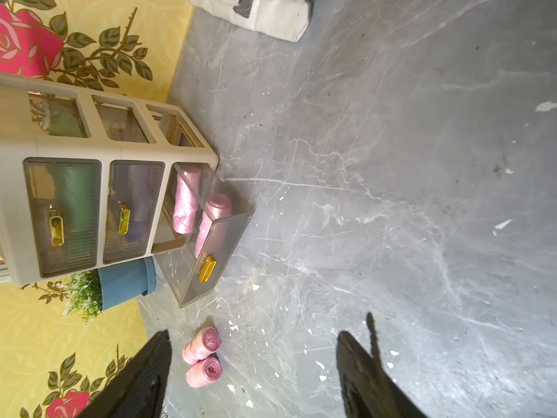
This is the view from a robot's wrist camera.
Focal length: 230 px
so is the outer pink roll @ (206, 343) within 80 cm of the fingertips in a straight line or what? -> yes
The shiny gold handle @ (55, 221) is fixed. To meet it, should the outer pink roll go farther from the camera or closer to the camera? Reply with one of those two words. -> closer
Which way across the photo must the outer pink roll be dragged so that it reaches the shiny gold handle? Answer right or left. -> left
Relative to the outer pink roll, is the shiny gold handle up or down in the image? -> up
